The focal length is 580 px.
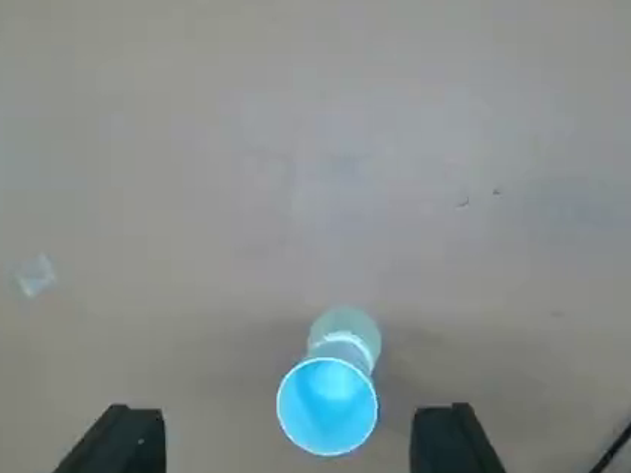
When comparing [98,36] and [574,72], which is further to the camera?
[98,36]

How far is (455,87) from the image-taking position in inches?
22.80

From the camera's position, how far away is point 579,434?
578 mm

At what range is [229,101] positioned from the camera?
0.601 m

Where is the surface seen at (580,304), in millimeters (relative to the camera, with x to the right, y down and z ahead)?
(266, 68, 574)

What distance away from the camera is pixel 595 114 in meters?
0.567

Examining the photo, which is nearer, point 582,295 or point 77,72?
point 582,295

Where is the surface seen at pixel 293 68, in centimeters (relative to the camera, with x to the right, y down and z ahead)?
(-2.2, -17.2, 59.4)

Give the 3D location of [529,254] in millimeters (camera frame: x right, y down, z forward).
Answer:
(215, 18, 578)

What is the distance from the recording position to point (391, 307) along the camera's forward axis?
0.592 metres

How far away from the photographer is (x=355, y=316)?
0.579 meters

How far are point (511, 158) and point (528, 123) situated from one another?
0.038 meters

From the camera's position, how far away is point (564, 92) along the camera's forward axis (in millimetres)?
569

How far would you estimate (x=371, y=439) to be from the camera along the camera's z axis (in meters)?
0.598

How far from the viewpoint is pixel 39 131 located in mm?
622

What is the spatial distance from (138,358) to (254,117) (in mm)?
281

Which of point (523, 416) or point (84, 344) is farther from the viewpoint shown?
point (84, 344)

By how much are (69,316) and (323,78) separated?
0.367m

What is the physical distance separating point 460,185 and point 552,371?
21.0 centimetres

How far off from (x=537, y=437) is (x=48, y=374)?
0.517m

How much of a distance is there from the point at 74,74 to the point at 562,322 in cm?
56.6
